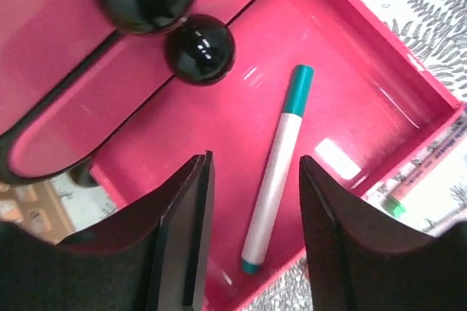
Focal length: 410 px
[request] Give the horizontal offset in the image from the fingertips to the teal-capped marker. (in cm)
[reply] 1.3 centimeters to the right.
[request] Question for the scene: gripper goes 2 centimeters ahead in its facing direction — is the teal-capped marker still beyond it?
[reply] Yes.
